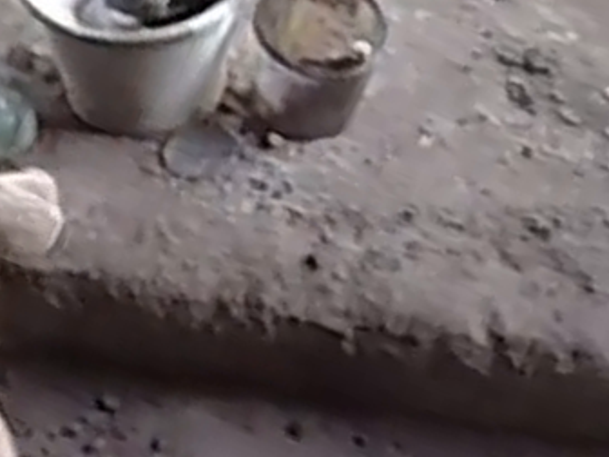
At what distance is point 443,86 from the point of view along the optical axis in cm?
153.4

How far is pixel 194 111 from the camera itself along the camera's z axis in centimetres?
146.4

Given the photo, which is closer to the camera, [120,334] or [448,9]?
[120,334]

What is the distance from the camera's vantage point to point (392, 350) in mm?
1346

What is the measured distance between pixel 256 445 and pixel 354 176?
0.313 metres

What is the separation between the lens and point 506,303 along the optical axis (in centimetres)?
132.9

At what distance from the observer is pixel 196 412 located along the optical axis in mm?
1469

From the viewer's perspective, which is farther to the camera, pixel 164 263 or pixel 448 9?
pixel 448 9

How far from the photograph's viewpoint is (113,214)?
138.7 centimetres

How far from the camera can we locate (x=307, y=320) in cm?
136.7

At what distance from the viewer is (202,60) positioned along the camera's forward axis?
141.1cm

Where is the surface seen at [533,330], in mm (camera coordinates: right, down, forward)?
(230, 103, 1330)

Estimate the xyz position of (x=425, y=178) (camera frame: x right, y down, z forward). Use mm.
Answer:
(131, -54, 1442)

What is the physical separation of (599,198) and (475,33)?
28.3 cm

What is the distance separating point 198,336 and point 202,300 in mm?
52

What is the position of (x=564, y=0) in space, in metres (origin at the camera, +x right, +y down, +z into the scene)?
(0.313, -0.274, 1.612)

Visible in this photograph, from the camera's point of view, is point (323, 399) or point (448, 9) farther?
point (448, 9)

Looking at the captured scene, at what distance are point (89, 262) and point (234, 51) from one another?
1.128ft

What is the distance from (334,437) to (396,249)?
233 mm

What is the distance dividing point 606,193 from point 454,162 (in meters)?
0.167

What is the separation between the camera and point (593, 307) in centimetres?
132.1
